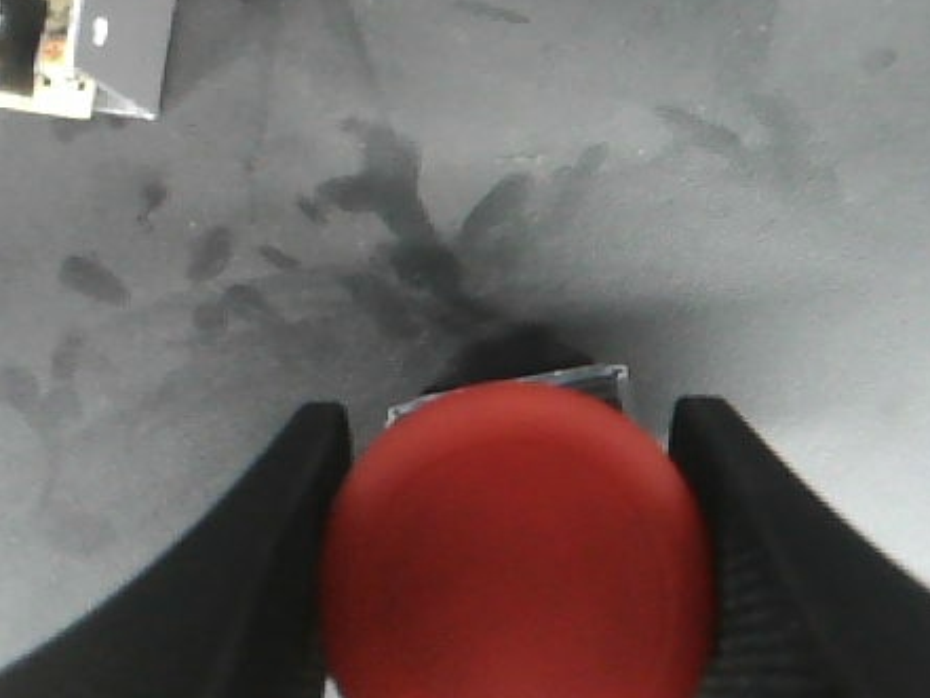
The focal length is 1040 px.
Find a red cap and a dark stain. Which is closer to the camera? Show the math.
Red cap: at (521, 602), depth: about 9.6 cm
Dark stain: at (85, 275), depth: about 18.5 cm
Comparison: 9.6 < 18.5
Closer: red cap
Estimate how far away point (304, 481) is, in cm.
9.5
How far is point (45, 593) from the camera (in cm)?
17.9
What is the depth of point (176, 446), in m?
0.182
